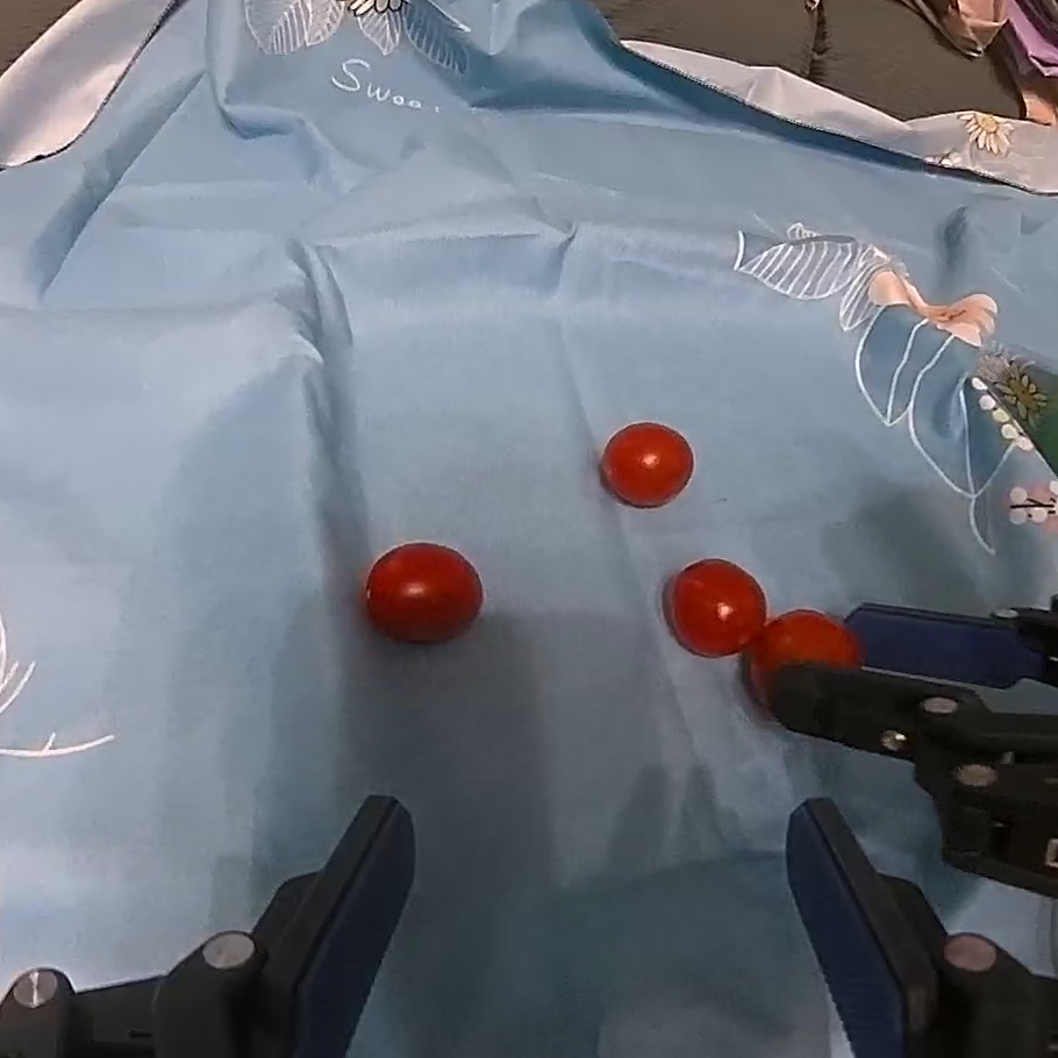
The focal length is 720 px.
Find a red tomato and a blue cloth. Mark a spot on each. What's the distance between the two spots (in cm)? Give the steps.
Red tomato: at (422, 591), depth: about 17.2 cm
Blue cloth: at (35, 670), depth: about 14.6 cm
Difference across the image: about 11.0 cm
Depth difference = 17.2 - 14.6 = 2.6 cm
Total distance = sqrt(difference across the image^2 + depth difference^2) = sqrt(11.0^2 + 2.6^2) = 11.3 cm
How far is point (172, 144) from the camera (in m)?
0.286
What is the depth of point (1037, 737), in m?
0.116
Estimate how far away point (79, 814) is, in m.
0.133
